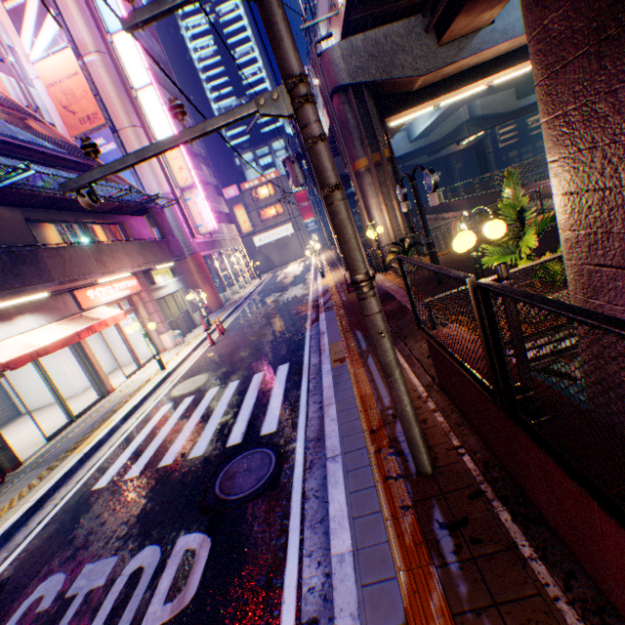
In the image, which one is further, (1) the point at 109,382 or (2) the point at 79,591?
(1) the point at 109,382

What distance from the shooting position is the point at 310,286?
2031cm

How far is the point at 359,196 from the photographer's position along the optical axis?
14.5 m

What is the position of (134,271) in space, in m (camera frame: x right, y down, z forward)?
(-8.39, -1.91, 14.72)

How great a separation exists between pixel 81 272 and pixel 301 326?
7818 mm

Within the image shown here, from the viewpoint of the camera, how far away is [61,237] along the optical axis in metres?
12.9

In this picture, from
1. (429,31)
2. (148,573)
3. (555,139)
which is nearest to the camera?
(555,139)

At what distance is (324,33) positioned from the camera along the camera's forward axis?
45.8 feet

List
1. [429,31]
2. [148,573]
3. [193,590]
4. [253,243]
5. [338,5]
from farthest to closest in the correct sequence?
1. [253,243]
2. [429,31]
3. [338,5]
4. [148,573]
5. [193,590]

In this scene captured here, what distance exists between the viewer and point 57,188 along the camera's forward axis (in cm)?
1111

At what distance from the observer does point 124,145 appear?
21.0m

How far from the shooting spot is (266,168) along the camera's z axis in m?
70.5

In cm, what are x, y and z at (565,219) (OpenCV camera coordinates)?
(285, -105, 351)

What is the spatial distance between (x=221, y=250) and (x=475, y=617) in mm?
29646

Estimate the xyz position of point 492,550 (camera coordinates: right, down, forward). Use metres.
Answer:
(1.54, 2.03, 2.67)

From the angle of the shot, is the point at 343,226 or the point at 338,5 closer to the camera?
the point at 343,226

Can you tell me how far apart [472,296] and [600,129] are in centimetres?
203

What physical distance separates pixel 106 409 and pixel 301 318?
24.9 feet

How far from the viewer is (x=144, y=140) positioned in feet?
70.1

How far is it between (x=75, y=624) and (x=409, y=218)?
15.9m

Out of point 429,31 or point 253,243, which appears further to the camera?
point 253,243

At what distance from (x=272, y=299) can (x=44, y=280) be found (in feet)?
42.1

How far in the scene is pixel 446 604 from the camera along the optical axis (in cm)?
244
